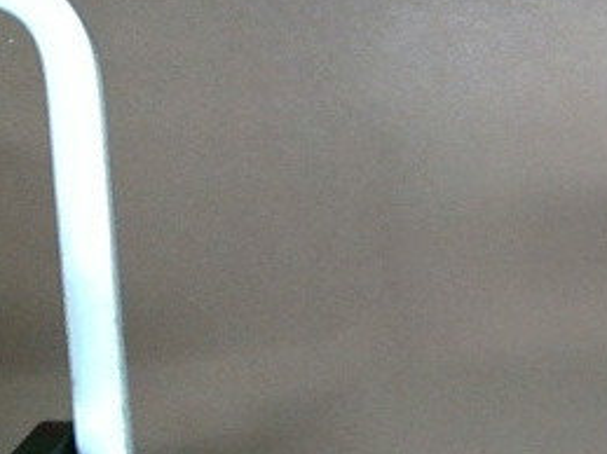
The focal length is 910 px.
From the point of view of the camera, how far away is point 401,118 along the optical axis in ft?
0.98

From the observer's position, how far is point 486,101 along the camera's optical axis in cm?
30.0

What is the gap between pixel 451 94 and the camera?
0.980 feet

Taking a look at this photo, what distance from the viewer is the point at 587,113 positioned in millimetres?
303

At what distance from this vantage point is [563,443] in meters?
0.31

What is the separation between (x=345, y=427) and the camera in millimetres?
305

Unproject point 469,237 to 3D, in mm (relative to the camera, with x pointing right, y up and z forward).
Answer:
(56, -3, 303)

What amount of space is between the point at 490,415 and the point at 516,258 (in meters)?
0.05

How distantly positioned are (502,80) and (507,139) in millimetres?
20

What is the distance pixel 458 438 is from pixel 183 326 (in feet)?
0.32

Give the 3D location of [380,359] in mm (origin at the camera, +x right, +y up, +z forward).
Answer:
(26, -43, 304)

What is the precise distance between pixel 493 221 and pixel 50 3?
0.20 m

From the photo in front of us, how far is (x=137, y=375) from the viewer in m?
0.30

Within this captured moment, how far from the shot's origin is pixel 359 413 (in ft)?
1.00
